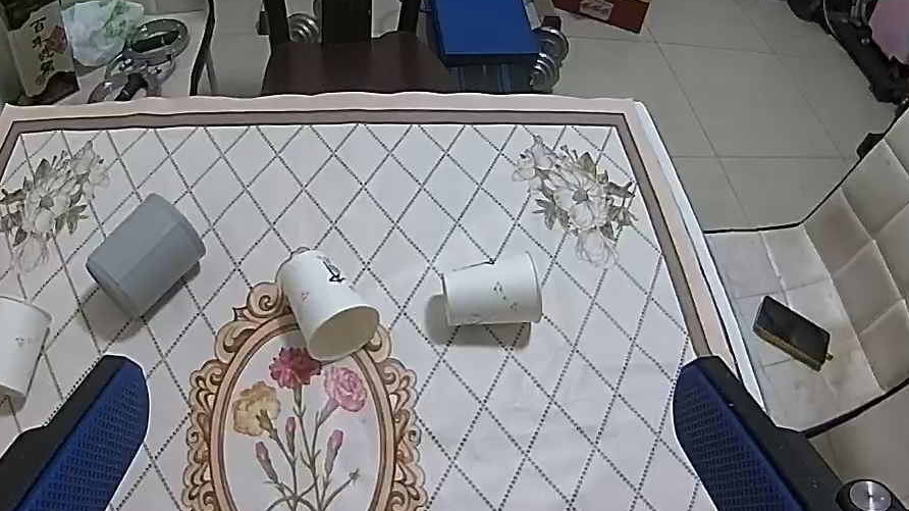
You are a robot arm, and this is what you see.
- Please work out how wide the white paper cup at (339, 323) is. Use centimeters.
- About 5.8 cm across.
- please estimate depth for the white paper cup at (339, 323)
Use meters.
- About 0.547 m from the camera.
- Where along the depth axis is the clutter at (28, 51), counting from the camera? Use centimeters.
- Around 107.9 cm.
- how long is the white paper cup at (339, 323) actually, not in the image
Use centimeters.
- Looks like 10.5 cm.
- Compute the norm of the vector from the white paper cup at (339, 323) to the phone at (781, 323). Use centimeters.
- Around 84.3 cm.
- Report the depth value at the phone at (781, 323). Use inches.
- Looks like 37.8 in.
